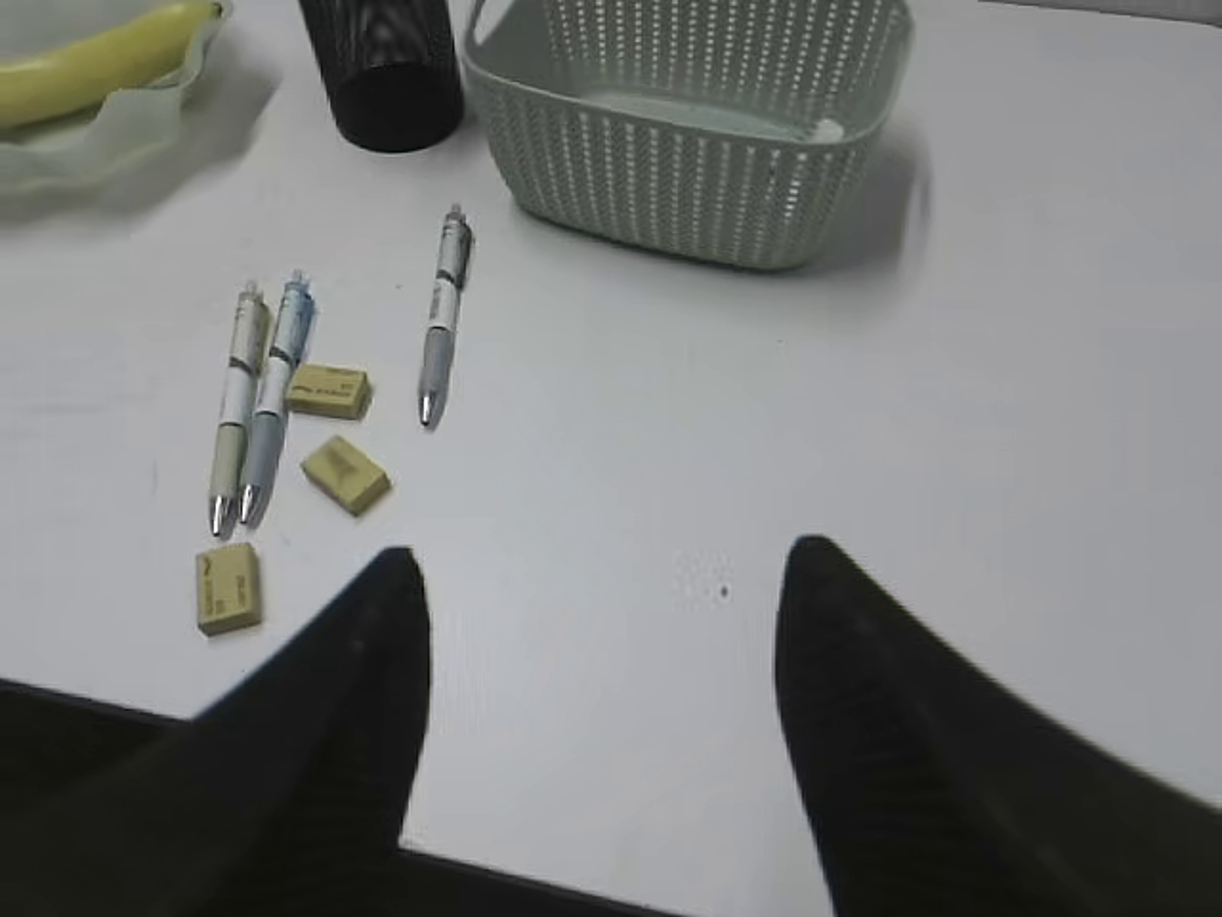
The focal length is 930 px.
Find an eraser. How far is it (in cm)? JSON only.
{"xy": [340, 469], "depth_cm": 39.2}
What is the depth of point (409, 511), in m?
0.39
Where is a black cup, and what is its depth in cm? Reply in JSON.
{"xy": [388, 62], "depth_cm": 48.8}
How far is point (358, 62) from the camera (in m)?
0.49
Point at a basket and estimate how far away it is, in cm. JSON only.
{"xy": [694, 128], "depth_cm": 39.9}
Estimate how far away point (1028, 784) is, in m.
0.07
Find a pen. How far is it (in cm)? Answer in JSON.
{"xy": [294, 319], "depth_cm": 44.5}
